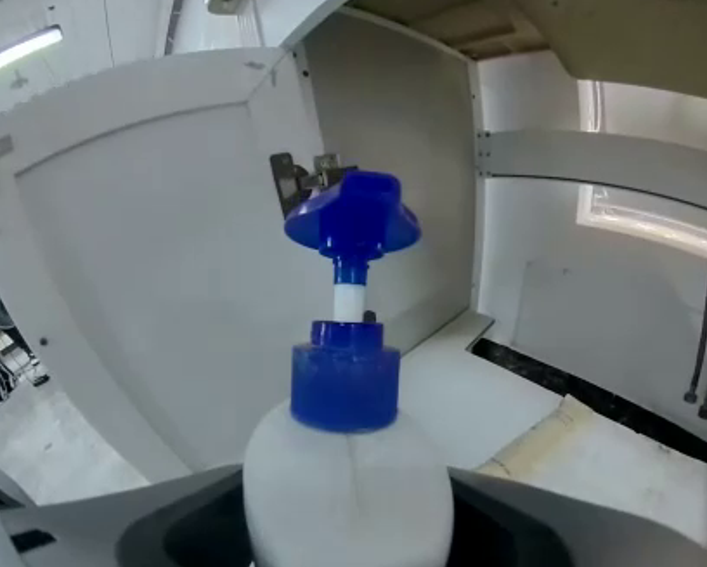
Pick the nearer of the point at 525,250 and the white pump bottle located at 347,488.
The white pump bottle located at 347,488.
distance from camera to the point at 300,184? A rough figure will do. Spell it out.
Twenty-four centimetres.
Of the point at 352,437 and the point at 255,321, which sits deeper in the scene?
The point at 255,321.
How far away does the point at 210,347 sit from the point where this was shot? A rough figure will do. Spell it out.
Twenty-two centimetres.
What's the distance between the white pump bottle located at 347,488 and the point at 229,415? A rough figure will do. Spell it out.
Twenty-six centimetres.
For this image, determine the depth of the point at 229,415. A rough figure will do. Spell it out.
Twenty-five centimetres.
